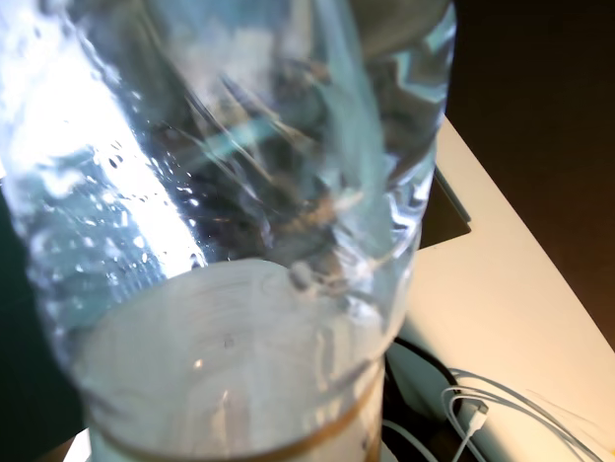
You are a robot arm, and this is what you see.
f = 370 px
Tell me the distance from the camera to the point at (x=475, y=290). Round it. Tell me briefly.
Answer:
Looks like 24 cm.
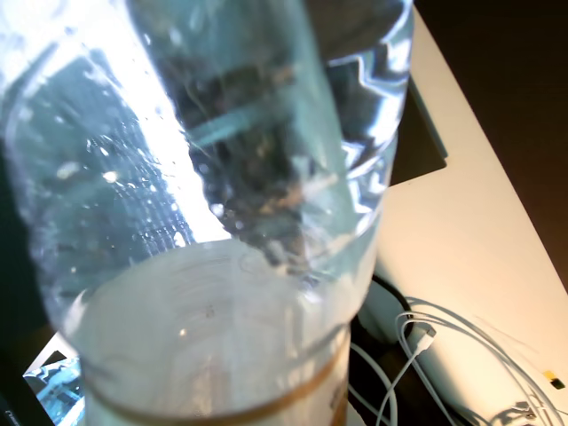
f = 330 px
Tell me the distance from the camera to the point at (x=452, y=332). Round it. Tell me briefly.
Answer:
Looks like 27 cm.
